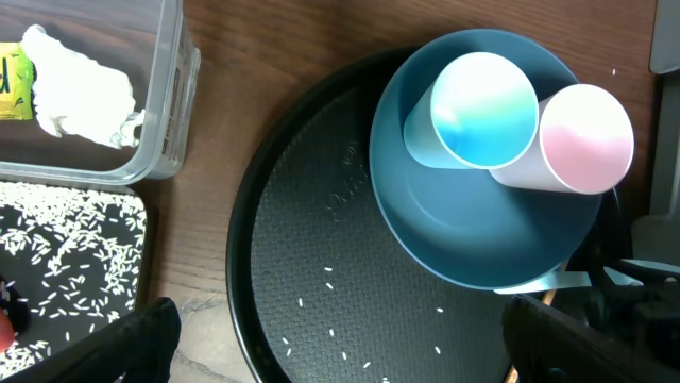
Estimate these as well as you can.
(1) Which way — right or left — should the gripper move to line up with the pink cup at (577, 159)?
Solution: Right.
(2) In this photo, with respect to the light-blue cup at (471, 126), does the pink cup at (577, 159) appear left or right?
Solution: Right.
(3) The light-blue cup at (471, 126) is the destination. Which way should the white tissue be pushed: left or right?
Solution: Right.
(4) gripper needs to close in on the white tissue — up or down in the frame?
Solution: Up.
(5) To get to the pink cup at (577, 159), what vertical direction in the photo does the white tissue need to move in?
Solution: Down.
